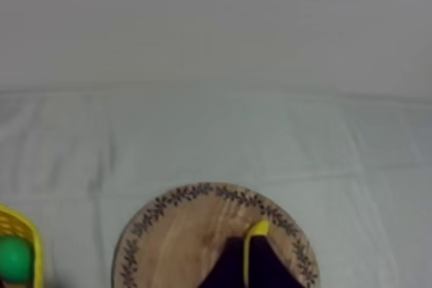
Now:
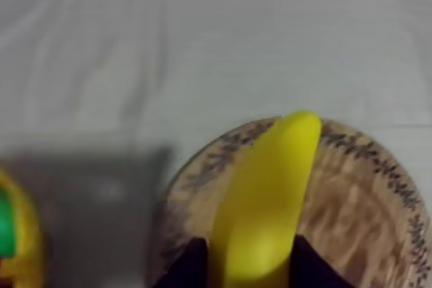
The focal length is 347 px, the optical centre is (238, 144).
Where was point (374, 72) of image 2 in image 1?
[258, 149]
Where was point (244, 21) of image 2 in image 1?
[164, 123]
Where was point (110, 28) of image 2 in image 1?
[75, 130]
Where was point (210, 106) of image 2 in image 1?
[146, 180]
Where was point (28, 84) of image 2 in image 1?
[21, 166]
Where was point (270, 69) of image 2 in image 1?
[183, 155]
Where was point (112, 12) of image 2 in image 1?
[75, 118]
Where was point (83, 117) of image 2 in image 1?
[62, 189]
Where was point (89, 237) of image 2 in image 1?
[71, 268]
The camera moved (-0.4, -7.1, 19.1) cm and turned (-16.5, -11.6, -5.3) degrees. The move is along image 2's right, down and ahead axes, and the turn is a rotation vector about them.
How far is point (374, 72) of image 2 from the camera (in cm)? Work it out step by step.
In image 1: (258, 149)
Lens distortion: too large to triangulate
Estimated depth ~ 43.3 cm
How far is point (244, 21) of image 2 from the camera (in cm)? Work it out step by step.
In image 1: (164, 123)
Lens distortion: too large to triangulate
Estimated depth ~ 41.9 cm
